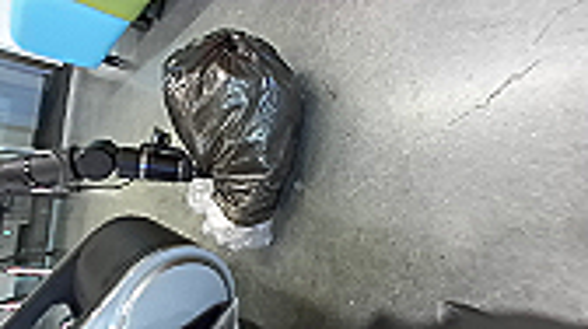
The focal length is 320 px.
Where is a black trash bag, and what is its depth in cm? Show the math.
Location: (229, 89)
Endpoints: (202, 44), (282, 188)
Apparent size = sqrt((282 - 202)^2 + (188 - 44)^2) = 165 px
Actual size ≈ 27.1 cm
Distance from the camera = focal length * actual size / apparent size = 320 * 27.1 / 165 = 52.6 cm
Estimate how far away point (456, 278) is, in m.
0.379
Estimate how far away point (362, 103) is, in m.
0.511
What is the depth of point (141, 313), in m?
0.281
